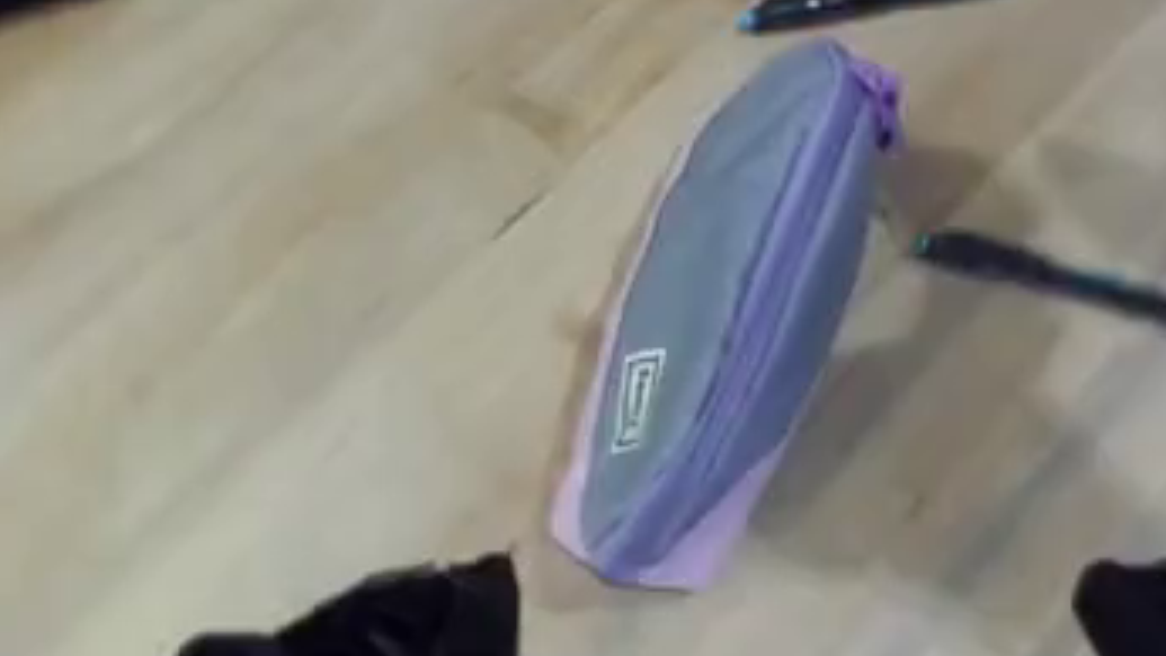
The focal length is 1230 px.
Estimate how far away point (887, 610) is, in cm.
50.0
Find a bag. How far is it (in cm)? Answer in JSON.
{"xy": [745, 275], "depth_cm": 43.4}
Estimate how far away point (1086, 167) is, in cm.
56.3
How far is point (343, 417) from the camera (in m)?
0.510
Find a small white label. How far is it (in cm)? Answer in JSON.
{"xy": [647, 363], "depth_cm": 46.0}
